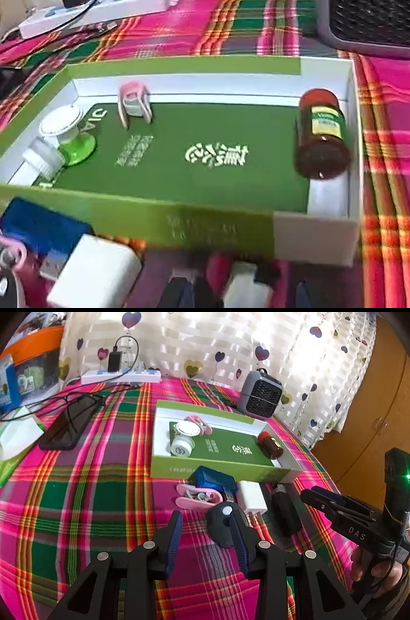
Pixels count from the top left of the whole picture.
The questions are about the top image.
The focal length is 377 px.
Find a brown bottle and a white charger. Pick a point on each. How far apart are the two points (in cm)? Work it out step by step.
Brown bottle: pixel (322, 136), depth ~ 19.2 cm
White charger: pixel (95, 280), depth ~ 16.0 cm
Gap across the image ~ 12.9 cm
Depth gap = 19.2 - 16.0 = 3.2 cm
Straight-line distance = sqrt(gap across the image**2 + depth gap**2) = sqrt(12.9**2 + 3.2**2) = 13.3 cm
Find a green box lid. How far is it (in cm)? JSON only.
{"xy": [184, 228], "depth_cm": 17.5}
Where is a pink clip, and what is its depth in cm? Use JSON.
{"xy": [135, 99], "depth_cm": 26.9}
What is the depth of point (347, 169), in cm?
21.3
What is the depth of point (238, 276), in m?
0.17
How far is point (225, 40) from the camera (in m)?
0.36
